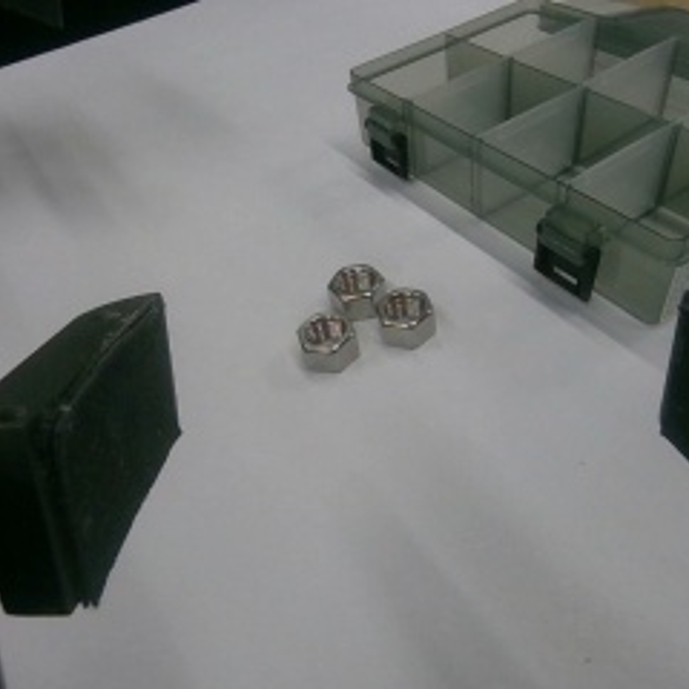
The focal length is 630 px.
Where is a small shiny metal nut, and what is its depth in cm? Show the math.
Location: (357, 285)
Endpoints: (331, 292), (383, 292)
Apparent span = 383 − 331 = 52 px
Actual span ≈ 2.2 cm
Distance = focal length × actual span ÷ apparent span = 630 × 2.2 ÷ 52 = 26.7 cm
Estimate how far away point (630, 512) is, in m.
0.18
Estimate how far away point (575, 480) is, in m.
0.19
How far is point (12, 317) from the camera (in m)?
0.28
